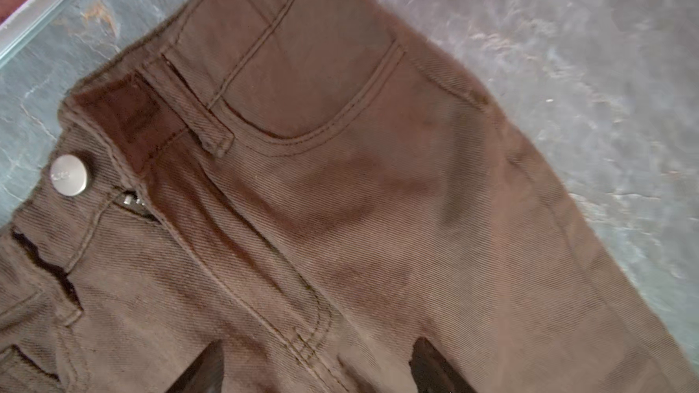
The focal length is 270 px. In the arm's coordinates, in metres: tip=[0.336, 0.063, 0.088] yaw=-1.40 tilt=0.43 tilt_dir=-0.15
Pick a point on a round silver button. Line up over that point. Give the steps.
Round silver button: at (69, 174)
Spot straight below the gripper: (300, 283)
Error right in the picture ≈ -0.102 m
Error up in the picture ≈ 0.061 m
Picture right, in the arm's axes = (cos(yaw), sin(yaw)) = (cos(-1.40), sin(-1.40)) = (0.170, -0.985)
Picture up, in the arm's axes = (-sin(yaw), cos(yaw)) = (0.985, 0.170)
Move = error right × picture right + error up × picture up = -0.102 × (0.170, -0.985) + 0.061 × (0.985, 0.170) = (0.043, 0.111) m
Goal = tip + move = (0.336, 0.063) + (0.043, 0.111) = (0.379, 0.174) m
Distance to move = √(0.043² + 0.111²) = 0.119 m
Lined up to begin with (within 0.02 m)? 0.119 ≥ 0.02, so no
